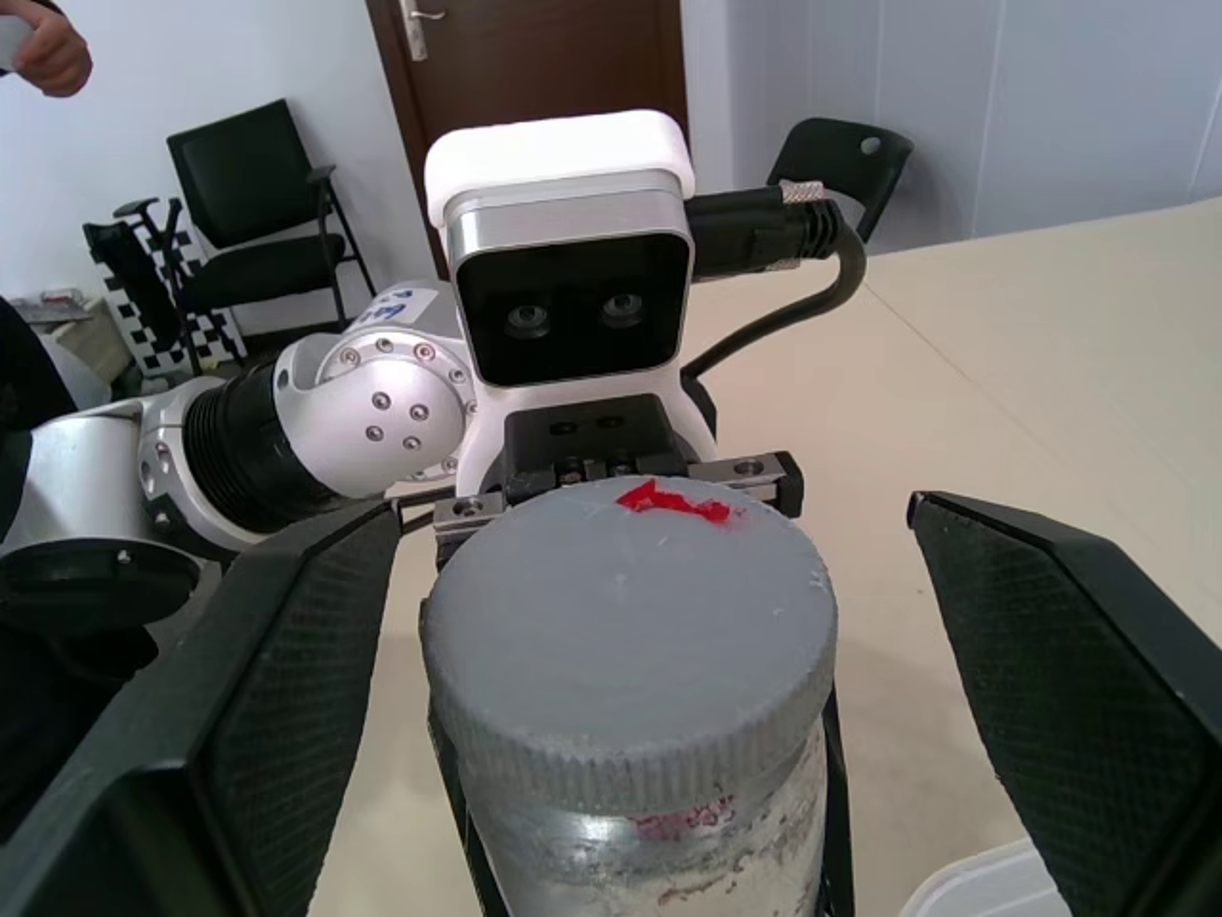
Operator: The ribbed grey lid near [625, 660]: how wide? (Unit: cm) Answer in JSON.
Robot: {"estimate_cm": 4.5}
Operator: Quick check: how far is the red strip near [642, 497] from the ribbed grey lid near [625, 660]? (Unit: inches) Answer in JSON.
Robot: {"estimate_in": 1.0}
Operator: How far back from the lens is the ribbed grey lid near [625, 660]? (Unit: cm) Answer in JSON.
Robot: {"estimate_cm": 7.9}
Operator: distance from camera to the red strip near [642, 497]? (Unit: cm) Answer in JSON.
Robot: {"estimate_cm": 9.9}
